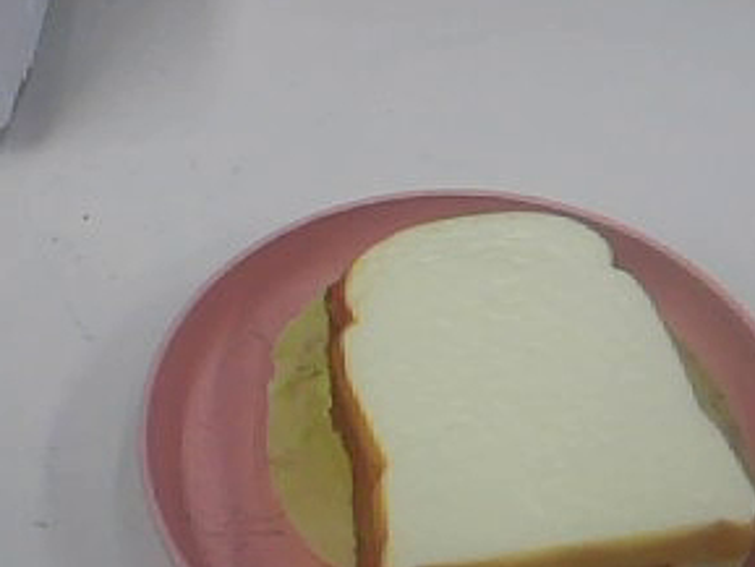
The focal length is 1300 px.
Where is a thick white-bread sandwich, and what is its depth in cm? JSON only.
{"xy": [534, 448], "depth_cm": 36.8}
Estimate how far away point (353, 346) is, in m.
0.396
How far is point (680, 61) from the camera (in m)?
0.576
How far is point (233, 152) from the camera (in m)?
0.539
